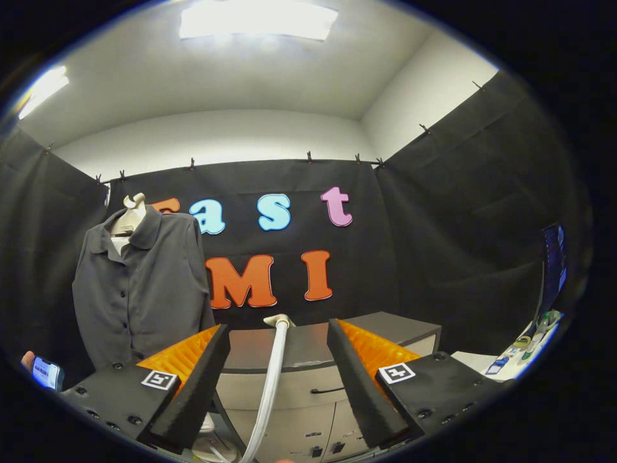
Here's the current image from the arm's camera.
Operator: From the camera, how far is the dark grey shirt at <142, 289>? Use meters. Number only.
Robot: 0.390
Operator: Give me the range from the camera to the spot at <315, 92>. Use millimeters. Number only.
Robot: 2074
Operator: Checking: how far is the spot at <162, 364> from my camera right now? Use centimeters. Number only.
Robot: 6.8
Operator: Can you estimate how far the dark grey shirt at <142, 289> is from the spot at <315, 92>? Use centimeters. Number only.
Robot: 279.2
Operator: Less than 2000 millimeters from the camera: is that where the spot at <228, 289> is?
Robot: Yes.
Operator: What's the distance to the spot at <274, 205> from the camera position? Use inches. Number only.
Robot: 49.9
